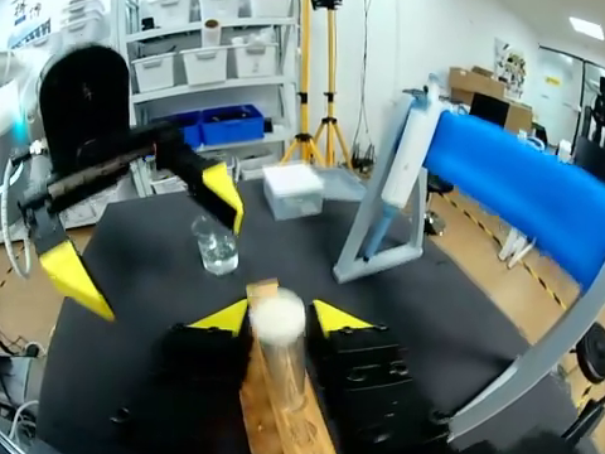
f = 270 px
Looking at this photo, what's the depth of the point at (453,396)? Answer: 0.232 m
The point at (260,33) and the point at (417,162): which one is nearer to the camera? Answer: the point at (417,162)
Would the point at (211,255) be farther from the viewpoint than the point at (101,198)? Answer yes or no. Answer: no
